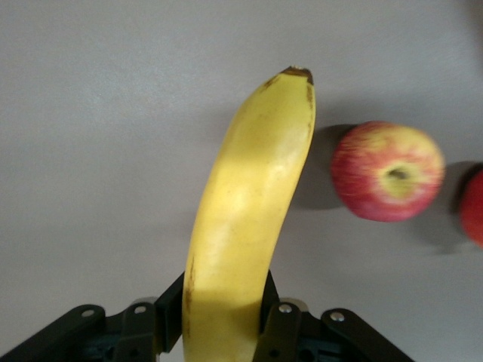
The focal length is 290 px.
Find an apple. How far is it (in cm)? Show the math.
Pixel: (386, 164)
Edges: (375, 220), (397, 124)
Apparent span = √((397 - 375)² + (220 - 124)²) = 98 px
Real span ≈ 6.7 cm
Distance = focal length × real span / apparent span = 290 × 6.7 / 98 = 19.8 cm
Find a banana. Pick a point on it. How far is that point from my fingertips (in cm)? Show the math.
Where the fingertips would meet: pixel (225, 294), depth ≈ 16.4 cm
Banana: pixel (262, 154), depth ≈ 11.8 cm
Forward = object depth - fingertip depth = 11.8 - 16.4 = -4.6 cm
Right of the fingertips ≈ 1.8 cm
Down from the fingertips ≈ -7.4 cm
Straight-line distance = √(forward² + right² + down²) = √((-4.6)² + 1.8² + (-7.4)²) = 8.9 cm
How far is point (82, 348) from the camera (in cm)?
9.8
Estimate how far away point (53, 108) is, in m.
0.248
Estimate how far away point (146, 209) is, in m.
0.271
